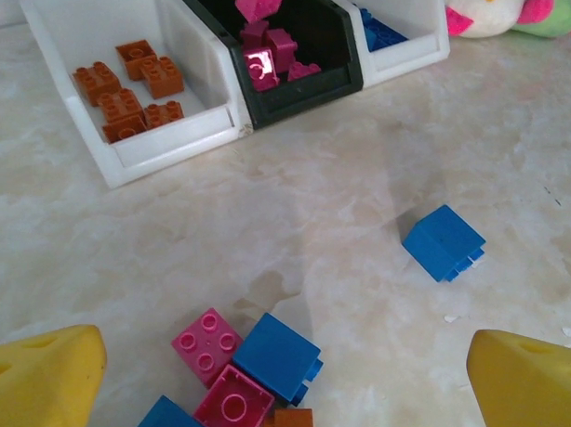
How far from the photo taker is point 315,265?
267 mm

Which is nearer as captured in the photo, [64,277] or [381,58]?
[64,277]

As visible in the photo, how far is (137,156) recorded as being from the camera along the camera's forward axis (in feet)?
0.871

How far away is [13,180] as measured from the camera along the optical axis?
0.953 feet

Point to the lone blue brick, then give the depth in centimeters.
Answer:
(444, 242), 24.8 centimeters

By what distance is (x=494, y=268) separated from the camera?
10.86 inches

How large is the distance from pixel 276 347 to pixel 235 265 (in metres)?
0.077

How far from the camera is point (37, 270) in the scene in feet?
0.818

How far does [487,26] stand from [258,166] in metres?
0.332

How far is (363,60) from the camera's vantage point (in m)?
0.338

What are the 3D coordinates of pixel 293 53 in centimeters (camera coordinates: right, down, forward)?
(0.8, -16.5, 37.4)

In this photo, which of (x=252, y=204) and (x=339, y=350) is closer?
(x=339, y=350)

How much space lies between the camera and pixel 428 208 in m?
0.304

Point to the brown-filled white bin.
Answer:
(168, 141)

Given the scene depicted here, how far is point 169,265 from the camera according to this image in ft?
0.851

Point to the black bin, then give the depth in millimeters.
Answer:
(308,81), 321 millimeters

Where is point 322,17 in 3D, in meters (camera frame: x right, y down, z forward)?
(0.034, -0.184, 0.340)

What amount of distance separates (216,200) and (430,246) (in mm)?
165

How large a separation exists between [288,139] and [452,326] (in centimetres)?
20.4

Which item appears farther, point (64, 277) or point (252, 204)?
point (252, 204)
